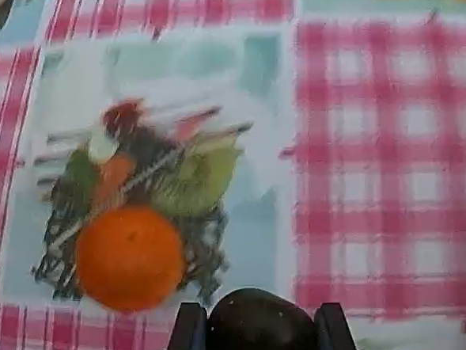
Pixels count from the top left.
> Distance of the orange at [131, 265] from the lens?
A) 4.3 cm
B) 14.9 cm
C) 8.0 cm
B
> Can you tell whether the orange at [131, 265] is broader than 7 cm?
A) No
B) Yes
A
